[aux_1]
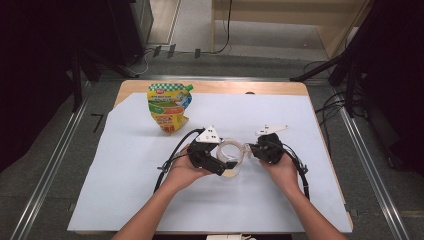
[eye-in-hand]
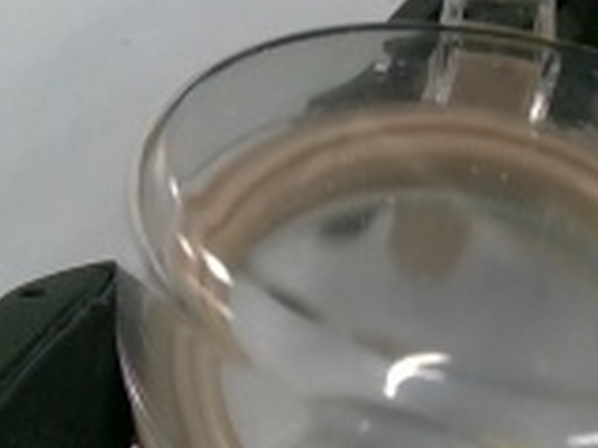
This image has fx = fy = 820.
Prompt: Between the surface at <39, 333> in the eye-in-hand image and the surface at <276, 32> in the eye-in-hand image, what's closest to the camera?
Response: the surface at <39, 333> in the eye-in-hand image

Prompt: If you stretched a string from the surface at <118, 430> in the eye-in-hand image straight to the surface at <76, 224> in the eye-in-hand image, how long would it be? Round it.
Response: 14 cm

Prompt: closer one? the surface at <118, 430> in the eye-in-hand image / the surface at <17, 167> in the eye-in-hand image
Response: the surface at <118, 430> in the eye-in-hand image

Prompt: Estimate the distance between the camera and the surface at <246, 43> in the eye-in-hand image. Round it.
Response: 28 cm

